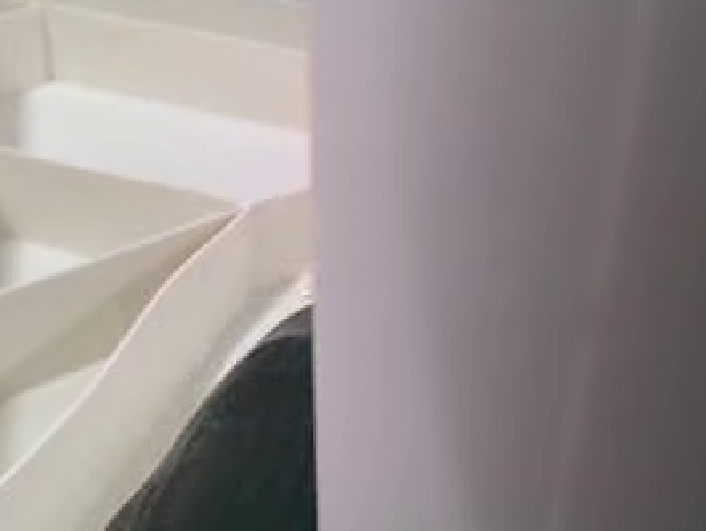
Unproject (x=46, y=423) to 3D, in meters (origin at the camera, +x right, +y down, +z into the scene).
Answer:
(-0.068, 0.035, 0.250)

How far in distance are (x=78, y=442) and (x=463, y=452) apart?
0.20m

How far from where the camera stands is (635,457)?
0.167ft

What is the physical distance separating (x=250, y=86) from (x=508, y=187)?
1.136 feet

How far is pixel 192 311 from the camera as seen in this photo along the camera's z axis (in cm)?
28.2

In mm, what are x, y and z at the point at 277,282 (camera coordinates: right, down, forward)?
(-21, 5, 310)

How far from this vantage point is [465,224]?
0.170 feet

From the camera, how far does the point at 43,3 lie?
0.41 meters

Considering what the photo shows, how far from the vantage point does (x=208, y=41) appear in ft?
1.28

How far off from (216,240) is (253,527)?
0.23 metres

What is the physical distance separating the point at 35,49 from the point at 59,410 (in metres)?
0.20

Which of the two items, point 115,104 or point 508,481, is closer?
point 508,481

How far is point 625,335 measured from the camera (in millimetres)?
49

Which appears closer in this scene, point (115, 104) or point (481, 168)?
point (481, 168)

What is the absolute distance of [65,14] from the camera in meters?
0.41

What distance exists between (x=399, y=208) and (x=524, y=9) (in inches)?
0.51

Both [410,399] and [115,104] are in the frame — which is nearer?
[410,399]

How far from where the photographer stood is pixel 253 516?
2.55 inches

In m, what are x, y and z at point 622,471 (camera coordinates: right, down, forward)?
(0.013, 0.010, 0.052)

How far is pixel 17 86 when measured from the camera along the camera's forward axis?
40.5 cm
